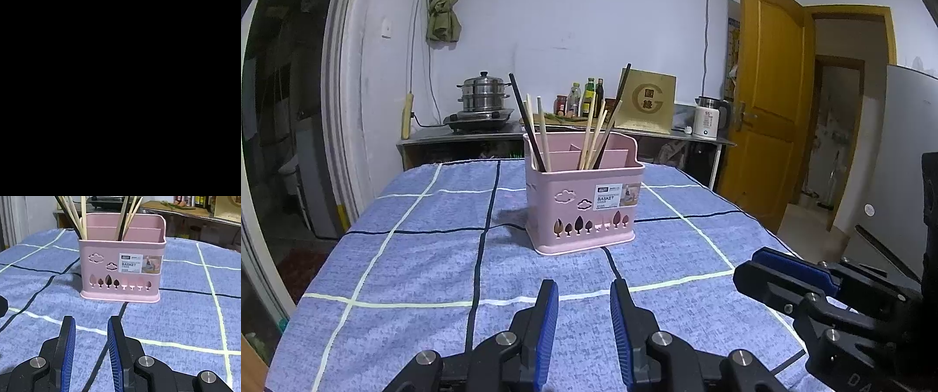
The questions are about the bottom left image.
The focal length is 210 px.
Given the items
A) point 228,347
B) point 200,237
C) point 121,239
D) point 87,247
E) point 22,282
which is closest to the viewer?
point 228,347

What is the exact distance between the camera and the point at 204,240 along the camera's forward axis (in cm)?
146.2

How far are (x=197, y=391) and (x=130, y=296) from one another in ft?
0.97

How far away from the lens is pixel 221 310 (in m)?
0.34

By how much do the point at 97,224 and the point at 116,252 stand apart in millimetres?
100

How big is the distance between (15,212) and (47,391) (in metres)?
1.35

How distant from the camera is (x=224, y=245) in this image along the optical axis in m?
1.44

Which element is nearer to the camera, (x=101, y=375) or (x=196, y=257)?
(x=101, y=375)

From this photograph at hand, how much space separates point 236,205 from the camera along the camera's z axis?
100.2cm

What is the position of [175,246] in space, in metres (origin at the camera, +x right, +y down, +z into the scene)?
(0.174, -0.143, 0.616)

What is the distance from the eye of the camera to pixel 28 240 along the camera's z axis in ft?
2.15

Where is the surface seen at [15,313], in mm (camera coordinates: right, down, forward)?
(-176, 36, 314)

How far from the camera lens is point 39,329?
0.29 meters

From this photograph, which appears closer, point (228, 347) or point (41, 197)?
point (228, 347)

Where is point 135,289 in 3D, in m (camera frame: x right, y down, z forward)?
(0.027, -0.008, 0.359)

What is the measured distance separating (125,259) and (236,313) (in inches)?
8.85

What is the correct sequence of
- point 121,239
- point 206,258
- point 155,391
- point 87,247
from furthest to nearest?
point 206,258 > point 121,239 > point 87,247 > point 155,391

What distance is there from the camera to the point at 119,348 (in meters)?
0.09

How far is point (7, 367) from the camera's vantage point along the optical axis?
0.726ft

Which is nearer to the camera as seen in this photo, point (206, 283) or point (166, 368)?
point (166, 368)

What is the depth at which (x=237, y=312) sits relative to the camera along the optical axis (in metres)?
0.33

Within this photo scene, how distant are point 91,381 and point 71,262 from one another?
0.34 meters

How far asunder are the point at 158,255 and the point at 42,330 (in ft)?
0.71
